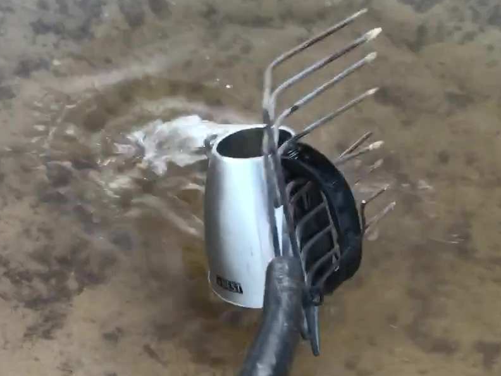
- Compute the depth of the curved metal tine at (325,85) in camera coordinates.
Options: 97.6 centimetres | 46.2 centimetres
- 97.6 centimetres
